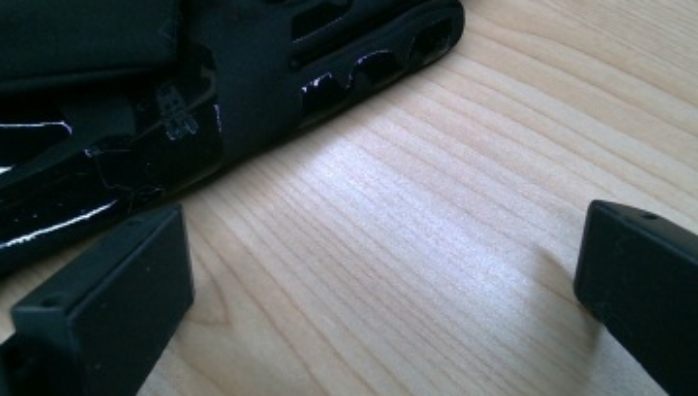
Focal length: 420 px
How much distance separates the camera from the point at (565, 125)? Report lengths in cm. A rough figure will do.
approximately 12 cm
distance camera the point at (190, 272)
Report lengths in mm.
approximately 83 mm
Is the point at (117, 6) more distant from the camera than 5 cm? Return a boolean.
true
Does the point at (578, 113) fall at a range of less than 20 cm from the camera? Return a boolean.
true
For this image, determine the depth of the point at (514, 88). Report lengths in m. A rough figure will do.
approximately 0.13 m
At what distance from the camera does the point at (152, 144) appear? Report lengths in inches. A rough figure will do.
approximately 4 in
